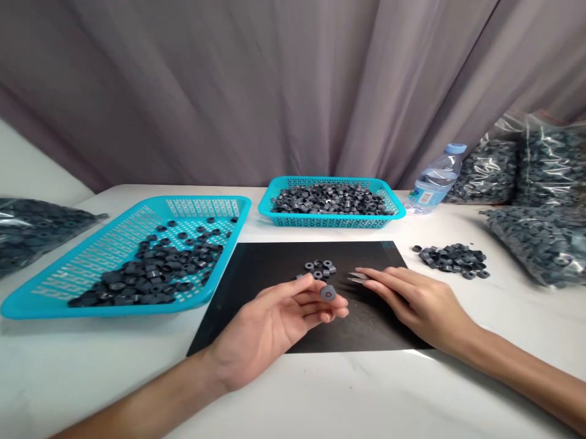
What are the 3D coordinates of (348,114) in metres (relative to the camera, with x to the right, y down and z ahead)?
(0.115, -0.290, 0.392)

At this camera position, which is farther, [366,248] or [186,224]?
[186,224]

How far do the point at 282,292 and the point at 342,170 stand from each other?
1.426ft

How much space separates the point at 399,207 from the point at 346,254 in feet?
0.534

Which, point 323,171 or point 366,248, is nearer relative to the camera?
point 366,248

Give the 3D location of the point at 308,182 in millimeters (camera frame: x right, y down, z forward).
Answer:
(42, -126, 494)

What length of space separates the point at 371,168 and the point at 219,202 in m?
0.390

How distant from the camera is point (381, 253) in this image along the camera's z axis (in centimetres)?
33.3

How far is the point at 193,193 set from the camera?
0.568 m

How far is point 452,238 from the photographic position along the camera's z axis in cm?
35.0

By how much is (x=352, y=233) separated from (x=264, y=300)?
0.256m

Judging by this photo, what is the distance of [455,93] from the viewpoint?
328 millimetres

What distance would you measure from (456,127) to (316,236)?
42.9 centimetres

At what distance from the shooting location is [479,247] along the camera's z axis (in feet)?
1.074

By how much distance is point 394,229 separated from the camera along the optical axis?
0.382 metres

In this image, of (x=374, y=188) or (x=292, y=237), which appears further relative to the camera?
(x=374, y=188)

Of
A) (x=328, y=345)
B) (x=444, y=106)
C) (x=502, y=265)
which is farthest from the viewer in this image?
(x=444, y=106)

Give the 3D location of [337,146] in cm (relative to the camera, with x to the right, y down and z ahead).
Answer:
(10.7, -22.8, 44.9)

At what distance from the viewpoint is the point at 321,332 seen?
0.232 meters

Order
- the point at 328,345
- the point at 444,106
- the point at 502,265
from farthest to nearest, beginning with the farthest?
the point at 444,106 → the point at 502,265 → the point at 328,345

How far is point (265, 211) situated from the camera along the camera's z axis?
0.374 m

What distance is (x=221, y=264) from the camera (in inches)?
10.39

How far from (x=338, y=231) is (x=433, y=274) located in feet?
0.605
